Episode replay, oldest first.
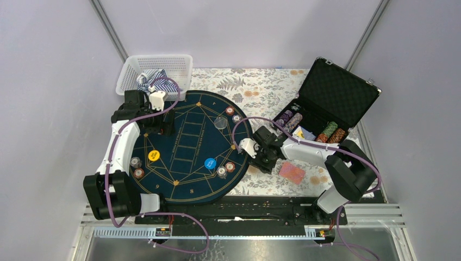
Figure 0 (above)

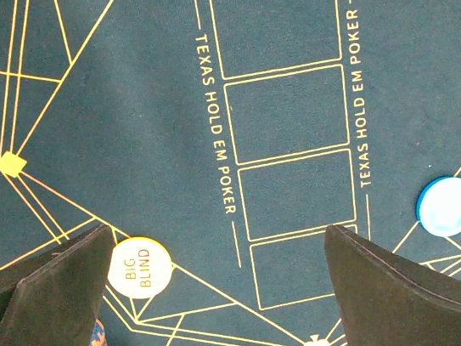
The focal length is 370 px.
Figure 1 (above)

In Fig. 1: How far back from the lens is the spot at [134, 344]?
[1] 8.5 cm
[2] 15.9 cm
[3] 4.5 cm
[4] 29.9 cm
[4] 29.9 cm
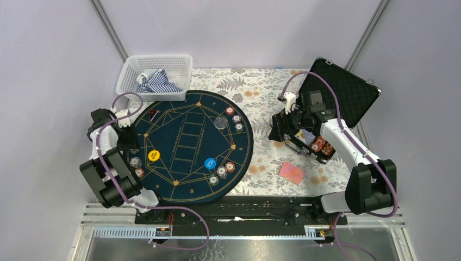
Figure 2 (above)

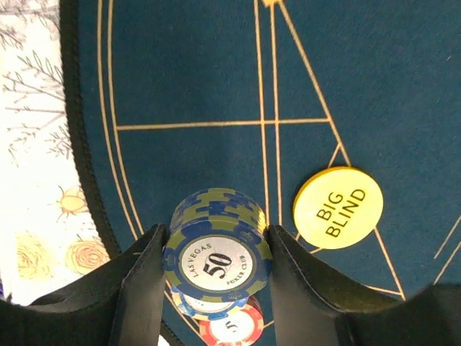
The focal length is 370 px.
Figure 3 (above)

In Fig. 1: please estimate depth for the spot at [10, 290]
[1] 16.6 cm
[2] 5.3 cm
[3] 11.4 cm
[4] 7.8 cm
[4] 7.8 cm
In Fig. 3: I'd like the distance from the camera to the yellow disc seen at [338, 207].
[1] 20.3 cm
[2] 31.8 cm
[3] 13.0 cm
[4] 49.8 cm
[1] 20.3 cm
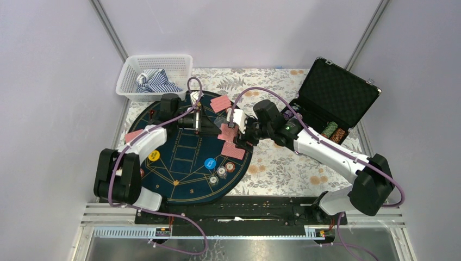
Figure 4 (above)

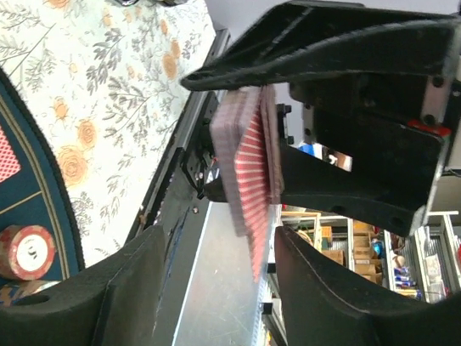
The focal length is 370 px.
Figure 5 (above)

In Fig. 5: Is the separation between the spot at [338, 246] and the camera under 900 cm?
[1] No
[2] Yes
[2] Yes
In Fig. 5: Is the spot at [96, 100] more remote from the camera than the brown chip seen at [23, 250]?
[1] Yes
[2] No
[1] Yes
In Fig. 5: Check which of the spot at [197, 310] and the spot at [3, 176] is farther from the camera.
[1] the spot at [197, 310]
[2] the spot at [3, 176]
[1] the spot at [197, 310]
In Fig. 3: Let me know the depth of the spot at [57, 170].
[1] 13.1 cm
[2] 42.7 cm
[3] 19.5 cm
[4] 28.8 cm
[3] 19.5 cm
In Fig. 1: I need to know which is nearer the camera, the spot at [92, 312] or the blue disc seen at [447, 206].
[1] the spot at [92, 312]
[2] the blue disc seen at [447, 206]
[1] the spot at [92, 312]
